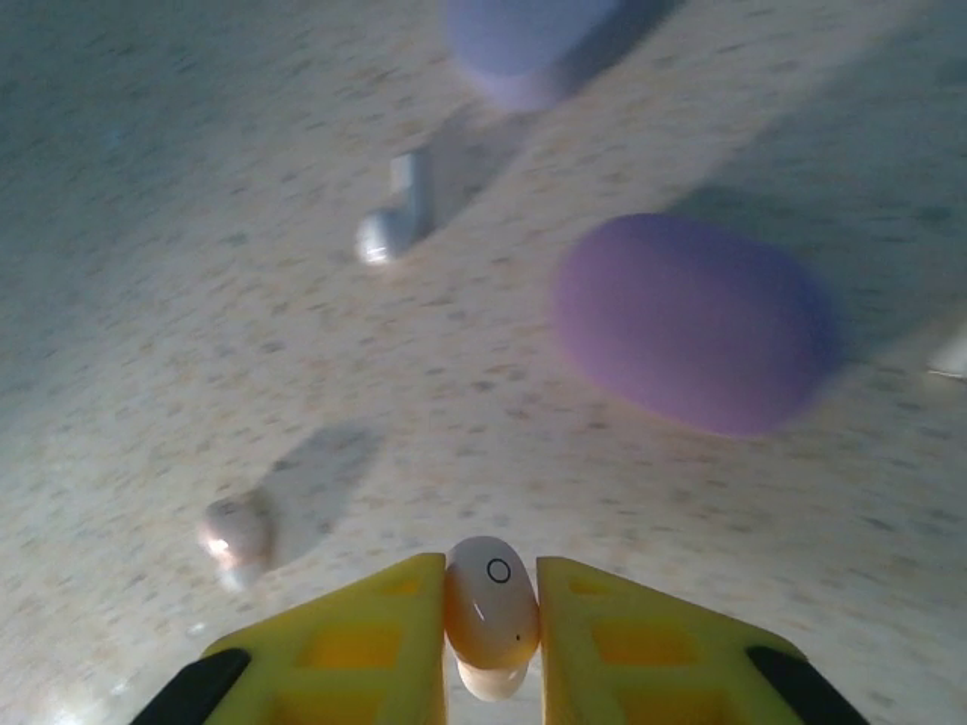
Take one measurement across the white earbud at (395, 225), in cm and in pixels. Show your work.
Real size ≈ 3.4 cm
Endpoints: (375, 265), (428, 162)
Size in the image = √((428 - 375)² + (265 - 162)²) = 116 px
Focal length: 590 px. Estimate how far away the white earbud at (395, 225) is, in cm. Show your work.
Distance = focal length · real size / size in the image = 590 · 3.4 / 116 = 17.3 cm
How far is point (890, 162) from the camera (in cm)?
13.1
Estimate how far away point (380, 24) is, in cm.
17.7
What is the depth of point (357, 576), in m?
0.171
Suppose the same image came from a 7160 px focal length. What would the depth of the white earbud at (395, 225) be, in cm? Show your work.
Distance = focal length · real size / size in the image = 7160 · 3.4 / 116 = 209.9 cm
